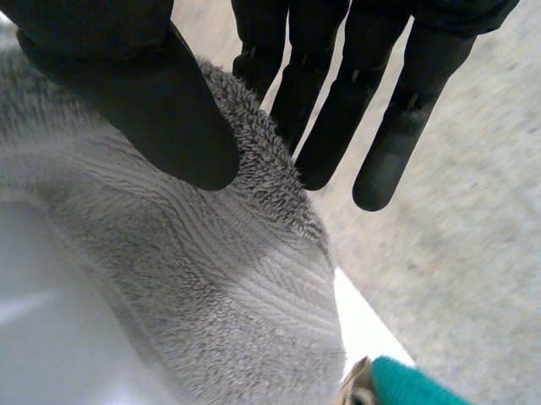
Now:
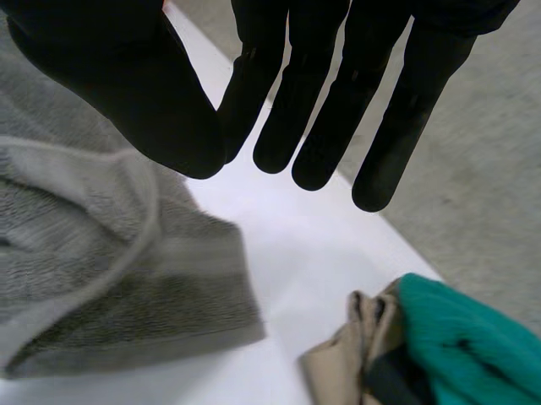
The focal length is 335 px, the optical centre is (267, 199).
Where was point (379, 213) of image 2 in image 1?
[342, 272]
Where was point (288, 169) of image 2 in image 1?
hidden
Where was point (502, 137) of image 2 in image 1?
[472, 208]
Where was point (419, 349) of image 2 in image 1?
out of view
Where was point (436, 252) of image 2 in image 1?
[398, 320]
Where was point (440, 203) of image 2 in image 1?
[406, 268]
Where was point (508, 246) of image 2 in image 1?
[471, 320]
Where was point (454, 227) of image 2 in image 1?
[418, 294]
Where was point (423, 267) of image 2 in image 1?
[385, 335]
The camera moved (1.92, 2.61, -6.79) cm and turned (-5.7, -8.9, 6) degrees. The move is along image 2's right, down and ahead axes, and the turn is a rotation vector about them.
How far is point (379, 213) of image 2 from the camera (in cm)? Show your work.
Match in image 1: (342, 272)
Lens distortion: small
With the camera's turn undone = (342, 272) rotated by (5.7, 8.9, -6) degrees = (403, 229)
Parallax in x = 403 − 379 = 24 px
Pixels from centre = 403 − 267 = 136 px
Depth = (focal length × move right − pixels from centre × move ahead) / parallax = (335 × 1.92 − 136 × (-6.79)) / 24 = (643.2 − (-923.44)) / 24 = 1566.64 / 24 = 65.3 cm
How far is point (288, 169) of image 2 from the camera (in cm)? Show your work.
Match in image 1: hidden, so can't triangulate
Estimated depth ≈ 54.0 cm
